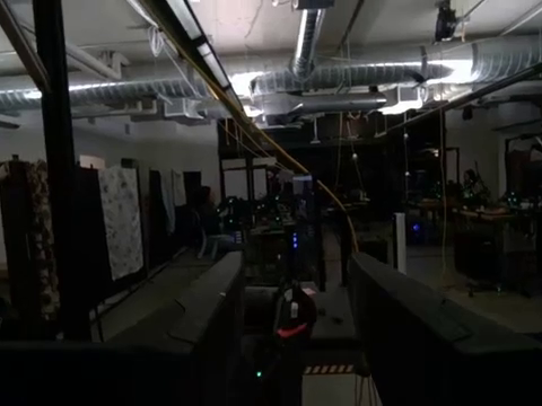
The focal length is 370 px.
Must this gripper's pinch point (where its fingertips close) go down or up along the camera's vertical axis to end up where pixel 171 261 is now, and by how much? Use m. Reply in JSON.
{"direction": "down", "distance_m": 0.911}

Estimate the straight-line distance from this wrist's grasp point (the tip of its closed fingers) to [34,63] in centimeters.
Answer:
65.1

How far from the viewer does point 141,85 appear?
4794 millimetres

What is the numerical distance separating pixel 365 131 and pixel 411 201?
130.8 cm

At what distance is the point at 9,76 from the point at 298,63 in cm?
377.8

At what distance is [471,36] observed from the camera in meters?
4.611

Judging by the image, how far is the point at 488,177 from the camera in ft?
18.010

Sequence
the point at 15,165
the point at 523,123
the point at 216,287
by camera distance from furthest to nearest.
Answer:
the point at 523,123
the point at 15,165
the point at 216,287

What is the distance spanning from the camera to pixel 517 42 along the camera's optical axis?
447.9 centimetres

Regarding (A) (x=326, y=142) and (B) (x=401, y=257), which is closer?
(B) (x=401, y=257)

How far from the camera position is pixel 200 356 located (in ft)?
0.208

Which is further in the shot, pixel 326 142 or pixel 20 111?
pixel 326 142

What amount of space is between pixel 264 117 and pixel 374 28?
230.6 centimetres

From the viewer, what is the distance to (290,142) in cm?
602.4

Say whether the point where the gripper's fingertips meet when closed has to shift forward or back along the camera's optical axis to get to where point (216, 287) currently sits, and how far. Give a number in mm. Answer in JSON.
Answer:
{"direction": "back", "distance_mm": 28}

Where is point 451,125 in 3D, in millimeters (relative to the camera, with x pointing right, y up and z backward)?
(2751, 1179, -5611)

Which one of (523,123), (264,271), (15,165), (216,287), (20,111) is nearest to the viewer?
(216,287)

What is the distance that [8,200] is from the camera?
121.25 inches

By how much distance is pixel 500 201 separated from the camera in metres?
4.867

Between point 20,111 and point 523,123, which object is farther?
point 523,123

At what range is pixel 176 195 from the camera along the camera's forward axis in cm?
584.4

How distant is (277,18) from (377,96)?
2.255m

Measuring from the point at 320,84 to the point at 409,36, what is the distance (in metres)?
1.218

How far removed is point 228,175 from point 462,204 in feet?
11.425

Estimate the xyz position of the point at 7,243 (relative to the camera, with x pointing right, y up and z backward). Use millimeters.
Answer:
(-2295, -350, -3104)

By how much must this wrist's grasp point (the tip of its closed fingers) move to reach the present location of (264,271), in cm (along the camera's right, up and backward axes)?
(-8.3, -79.5, -424.0)

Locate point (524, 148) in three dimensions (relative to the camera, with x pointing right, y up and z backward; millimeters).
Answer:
(3663, 789, -5302)
